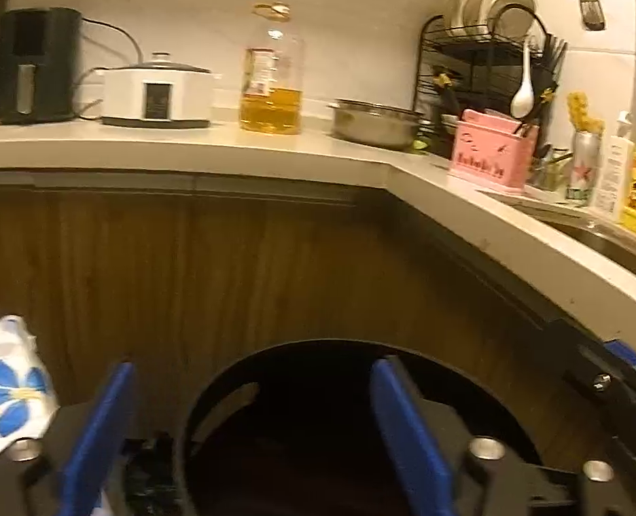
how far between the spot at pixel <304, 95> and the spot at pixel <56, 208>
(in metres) 0.815 metres
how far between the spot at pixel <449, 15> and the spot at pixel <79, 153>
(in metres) 1.029 metres
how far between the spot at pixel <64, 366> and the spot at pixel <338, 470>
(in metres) 0.662 metres
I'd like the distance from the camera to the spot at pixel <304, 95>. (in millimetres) 1195 millimetres
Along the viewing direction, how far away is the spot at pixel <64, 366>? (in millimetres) 730 millimetres
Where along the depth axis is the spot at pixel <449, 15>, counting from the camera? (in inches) 40.1 inches
